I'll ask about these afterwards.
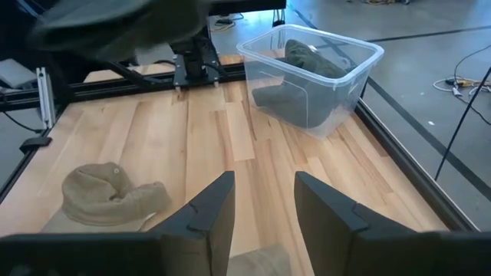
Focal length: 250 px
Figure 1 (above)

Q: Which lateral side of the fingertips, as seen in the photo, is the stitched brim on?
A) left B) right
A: A) left
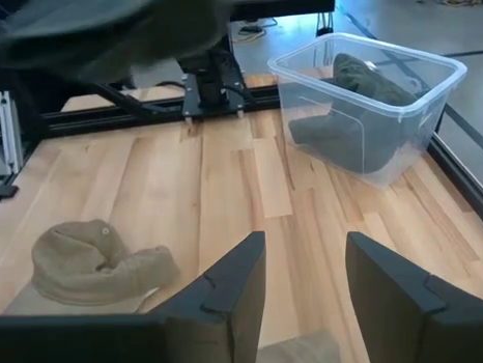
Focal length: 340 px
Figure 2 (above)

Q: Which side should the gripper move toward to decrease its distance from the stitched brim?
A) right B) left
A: B) left
